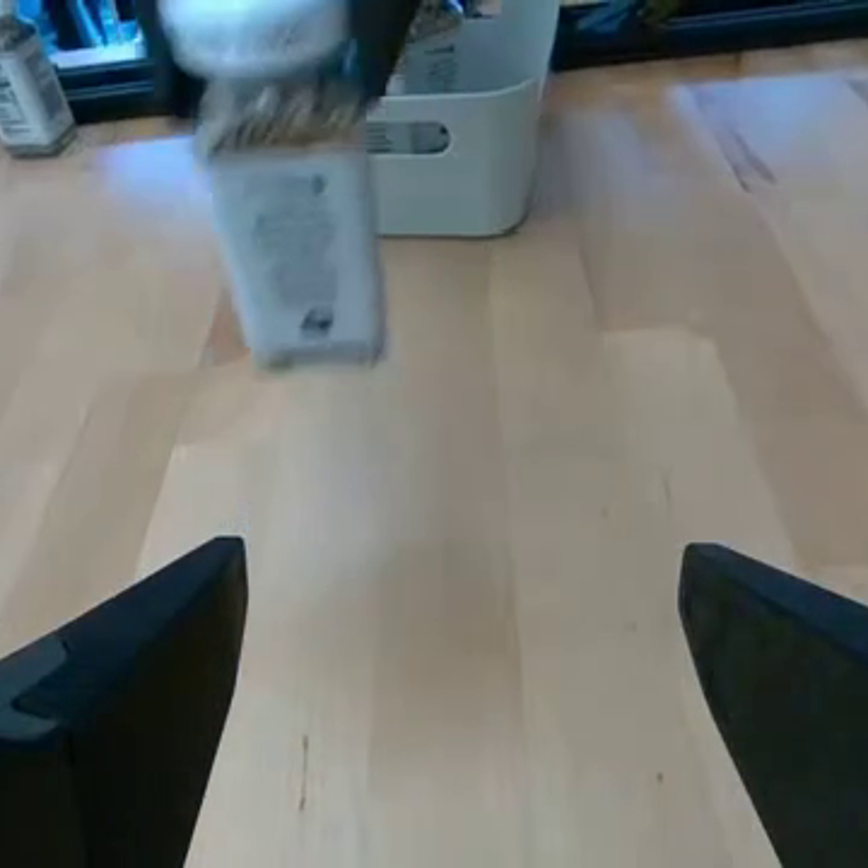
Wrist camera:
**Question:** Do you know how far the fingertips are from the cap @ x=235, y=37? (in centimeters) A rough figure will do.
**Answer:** The fingertips are 13 centimeters from the cap @ x=235, y=37.

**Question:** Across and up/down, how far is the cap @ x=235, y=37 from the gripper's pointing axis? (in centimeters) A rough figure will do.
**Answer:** In gripper coordinates, pointing the fingers straight at the cap @ x=235, y=37 calls for a shift of 4 centimeters left and 8 centimeters up.

